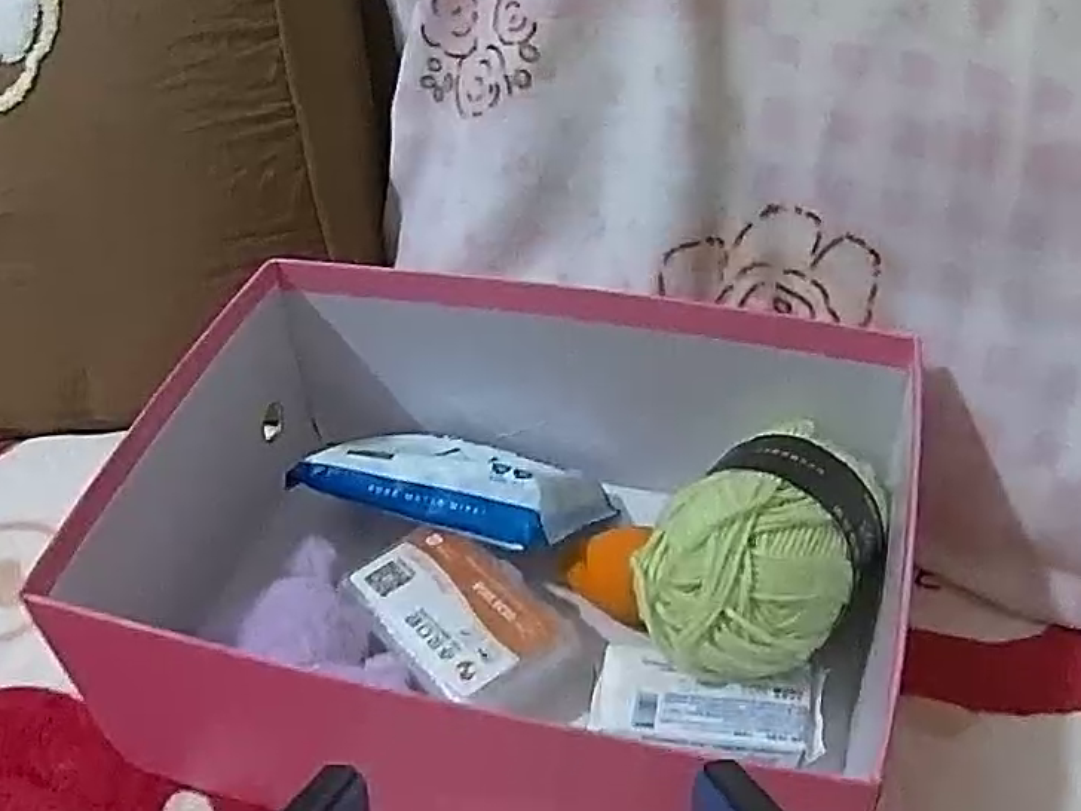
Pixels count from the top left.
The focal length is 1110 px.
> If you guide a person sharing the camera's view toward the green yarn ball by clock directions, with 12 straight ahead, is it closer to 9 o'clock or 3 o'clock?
3 o'clock
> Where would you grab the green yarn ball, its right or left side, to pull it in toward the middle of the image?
left
